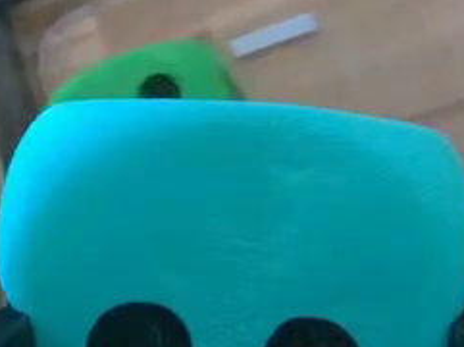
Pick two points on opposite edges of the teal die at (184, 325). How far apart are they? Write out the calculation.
Physical span: about 6.4 cm
Endpoints: (33, 325), (451, 325)
Apparent span = 451 - 33 = 418 px
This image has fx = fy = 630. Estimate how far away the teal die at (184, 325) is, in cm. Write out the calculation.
Distance from the camera = focal length * physical span / apparent span = 630 * 6.4 / 418 = 9.6 cm
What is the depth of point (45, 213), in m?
0.095
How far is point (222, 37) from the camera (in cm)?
31.0
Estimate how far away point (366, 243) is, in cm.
9.2
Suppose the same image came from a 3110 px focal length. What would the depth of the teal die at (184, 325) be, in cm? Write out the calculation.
Distance from the camera = focal length * physical span / apparent span = 3110 * 6.4 / 418 = 47.6 cm
